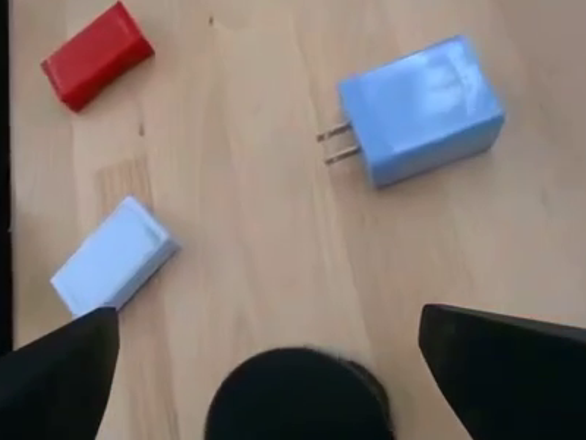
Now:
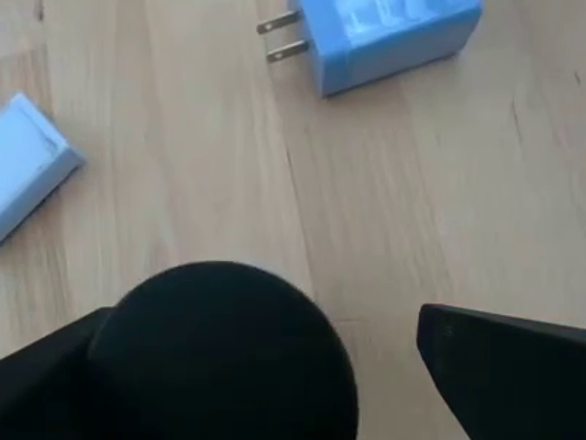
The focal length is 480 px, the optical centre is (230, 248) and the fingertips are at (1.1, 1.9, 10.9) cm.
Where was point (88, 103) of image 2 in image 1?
[181, 199]
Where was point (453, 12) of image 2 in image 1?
[478, 120]
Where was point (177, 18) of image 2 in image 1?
[251, 131]
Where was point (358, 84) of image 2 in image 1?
[403, 178]
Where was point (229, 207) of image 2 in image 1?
[298, 283]
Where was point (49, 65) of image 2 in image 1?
[149, 170]
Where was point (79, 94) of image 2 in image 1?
[174, 193]
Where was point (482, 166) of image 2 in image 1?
[517, 244]
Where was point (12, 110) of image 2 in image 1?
[123, 210]
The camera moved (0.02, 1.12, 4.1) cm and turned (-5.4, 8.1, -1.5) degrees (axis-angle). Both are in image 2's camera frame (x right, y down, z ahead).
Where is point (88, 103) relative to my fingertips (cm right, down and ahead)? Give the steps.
Same point in image 1: (181, 199)
Lens distortion: small
Without the rotation = (181, 199) rotated by (5.4, -8.1, 1.5) degrees = (112, 149)
Disparity in y = 149 - 103 = 46 px
Pixels from centre = 149 - 248 = -99 px
Depth = (focal length * move down - pixels from centre * move ahead) / disparity = (480 * 1.12 - (-99) * 4.1) / 46 = (537.6 - (-405.9)) / 46 = 943.5 / 46 = 20.5 cm
Right of the camera = (x - centre x) * depth / focal length = (88 - 230) * 20.5 / 480 = -6.1 cm
Down from the camera = (y - centre y) * depth / focal length = (103 - 248) * 20.5 / 480 = -6.2 cm
Offset = (right, down, depth) - fingertips = (-6.1, -6.2, 20.5) - (1.1, 1.9, 10.9) = (-7.2, -8.1, 9.6) cm
Between the fingers? no
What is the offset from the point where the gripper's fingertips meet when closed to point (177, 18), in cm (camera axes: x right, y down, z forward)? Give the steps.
Same point in image 1: (251, 131)
Lens distortion: small
Without the rotation = (251, 131) rotated by (5.4, -8.1, 1.5) degrees = (186, 81)
Disparity in y = 81 - 18 = 63 px
Pixels from centre = 81 - 248 = -167 px
Depth = (focal length * move down - pixels from centre * move ahead) / disparity = (480 * 1.12 - (-167) * 4.1) / 63 = (537.6 - (-684.7)) / 63 = 1222.3 / 63 = 19.4 cm
Right of the camera = (x - centre x) * depth / focal length = (177 - 230) * 19.4 / 480 = -2.1 cm
Down from the camera = (y - centre y) * depth / focal length = (18 - 248) * 19.4 / 480 = -9.3 cm
Offset = (right, down, depth) - fingertips = (-2.1, -9.3, 19.4) - (1.1, 1.9, 10.9) = (-3.2, -11.2, 8.5) cm
Between the fingers? no
